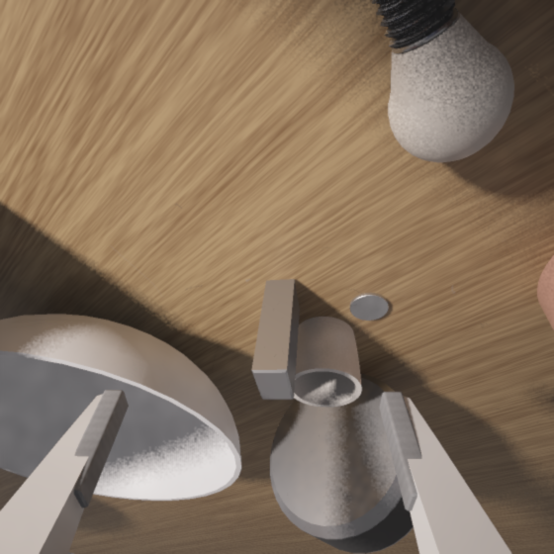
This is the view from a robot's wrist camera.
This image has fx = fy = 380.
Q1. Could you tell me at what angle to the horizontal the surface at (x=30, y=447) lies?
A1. 64°

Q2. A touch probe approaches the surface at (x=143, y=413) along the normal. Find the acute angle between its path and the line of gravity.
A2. 29°

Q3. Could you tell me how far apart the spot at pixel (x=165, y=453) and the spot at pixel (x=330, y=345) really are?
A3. 16.9 cm

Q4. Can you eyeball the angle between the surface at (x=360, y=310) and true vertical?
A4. 90°

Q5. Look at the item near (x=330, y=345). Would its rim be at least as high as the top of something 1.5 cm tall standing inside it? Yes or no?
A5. yes

